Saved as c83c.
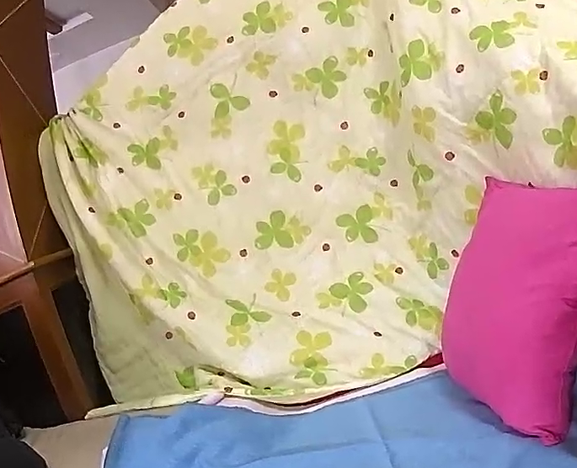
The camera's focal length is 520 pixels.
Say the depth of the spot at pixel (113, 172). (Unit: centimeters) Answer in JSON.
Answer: {"estimate_cm": 129}
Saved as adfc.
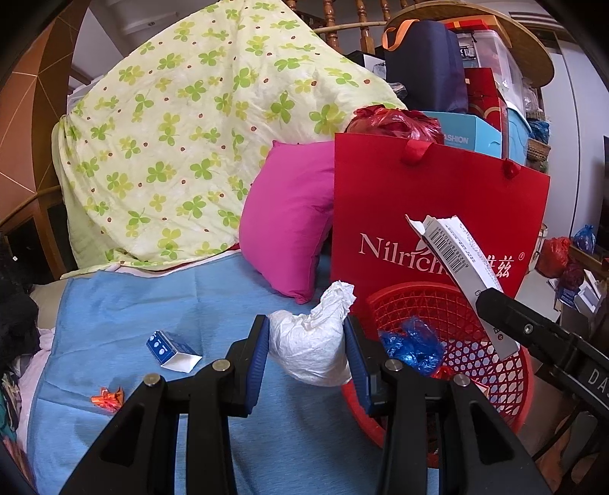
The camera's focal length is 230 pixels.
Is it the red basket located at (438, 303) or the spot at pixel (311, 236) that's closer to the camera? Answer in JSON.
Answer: {"estimate": "red basket located at (438, 303)"}
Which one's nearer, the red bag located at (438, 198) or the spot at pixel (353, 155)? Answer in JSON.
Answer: {"estimate": "red bag located at (438, 198)"}
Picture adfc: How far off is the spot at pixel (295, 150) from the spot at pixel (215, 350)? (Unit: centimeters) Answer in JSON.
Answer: {"estimate_cm": 50}
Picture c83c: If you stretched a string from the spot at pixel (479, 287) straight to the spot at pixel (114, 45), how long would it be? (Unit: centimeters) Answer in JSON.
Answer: {"estimate_cm": 426}
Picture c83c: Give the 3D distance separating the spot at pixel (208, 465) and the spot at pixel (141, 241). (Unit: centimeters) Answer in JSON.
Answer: {"estimate_cm": 61}
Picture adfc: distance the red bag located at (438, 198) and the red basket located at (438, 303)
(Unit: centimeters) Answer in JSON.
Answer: {"estimate_cm": 15}
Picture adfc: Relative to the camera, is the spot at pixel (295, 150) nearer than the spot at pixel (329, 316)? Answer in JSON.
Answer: {"estimate": false}
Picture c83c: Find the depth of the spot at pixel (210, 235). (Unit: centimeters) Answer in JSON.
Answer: {"estimate_cm": 126}
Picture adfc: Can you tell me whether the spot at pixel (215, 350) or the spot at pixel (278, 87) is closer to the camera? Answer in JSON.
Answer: {"estimate": "spot at pixel (215, 350)"}
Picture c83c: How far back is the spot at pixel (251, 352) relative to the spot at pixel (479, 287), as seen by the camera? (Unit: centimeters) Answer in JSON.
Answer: {"estimate_cm": 34}
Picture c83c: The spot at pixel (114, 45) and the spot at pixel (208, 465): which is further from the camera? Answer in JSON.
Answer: {"estimate": "spot at pixel (114, 45)"}
